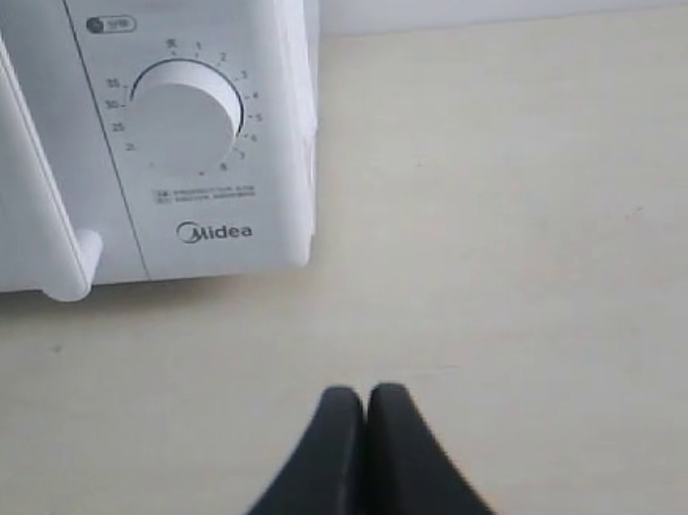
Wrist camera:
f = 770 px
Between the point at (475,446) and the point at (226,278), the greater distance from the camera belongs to the point at (226,278).
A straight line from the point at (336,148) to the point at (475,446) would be 255 mm long.
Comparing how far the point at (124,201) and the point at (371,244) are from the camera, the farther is the point at (371,244).
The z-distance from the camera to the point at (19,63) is 312 mm.
